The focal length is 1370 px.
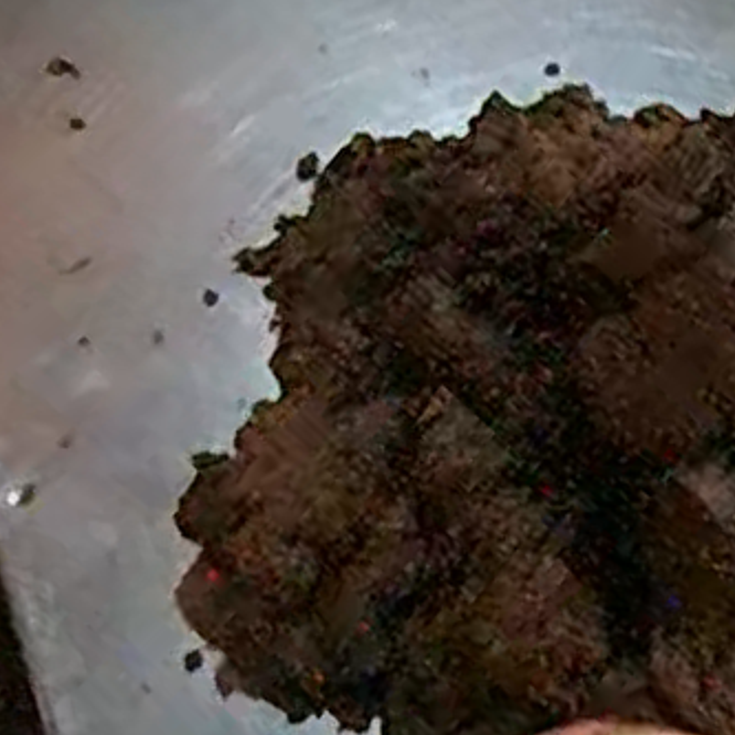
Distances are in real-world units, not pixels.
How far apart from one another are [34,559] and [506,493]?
21.8 cm

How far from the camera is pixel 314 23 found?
0.73 meters

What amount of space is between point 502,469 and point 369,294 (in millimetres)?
109

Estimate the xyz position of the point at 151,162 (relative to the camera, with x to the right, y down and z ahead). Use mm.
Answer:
(-111, -106, 714)

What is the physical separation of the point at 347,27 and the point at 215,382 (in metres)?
0.22

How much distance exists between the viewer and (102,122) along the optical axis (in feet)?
2.35

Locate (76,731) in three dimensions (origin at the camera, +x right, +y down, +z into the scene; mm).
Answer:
(-109, 137, 543)

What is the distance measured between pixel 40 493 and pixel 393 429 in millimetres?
176

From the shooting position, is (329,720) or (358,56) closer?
(329,720)

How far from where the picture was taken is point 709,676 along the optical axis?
0.44 metres

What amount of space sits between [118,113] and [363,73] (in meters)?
0.13

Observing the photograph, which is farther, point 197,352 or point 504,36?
point 504,36

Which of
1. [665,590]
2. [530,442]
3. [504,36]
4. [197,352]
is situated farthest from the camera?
[504,36]

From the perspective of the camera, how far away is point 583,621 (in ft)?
1.55

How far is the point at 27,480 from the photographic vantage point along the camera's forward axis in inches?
24.19

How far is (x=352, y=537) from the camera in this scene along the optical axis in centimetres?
53.5

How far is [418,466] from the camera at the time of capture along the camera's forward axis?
52.2 cm

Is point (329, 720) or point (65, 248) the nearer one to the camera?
point (329, 720)

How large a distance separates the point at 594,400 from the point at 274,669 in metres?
0.17

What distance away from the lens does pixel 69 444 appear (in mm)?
626

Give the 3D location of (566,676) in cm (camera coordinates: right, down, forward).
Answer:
(6.8, 10.5, 47.2)

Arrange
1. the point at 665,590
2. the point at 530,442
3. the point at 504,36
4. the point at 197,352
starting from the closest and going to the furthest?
the point at 665,590 → the point at 530,442 → the point at 197,352 → the point at 504,36

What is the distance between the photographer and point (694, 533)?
447mm
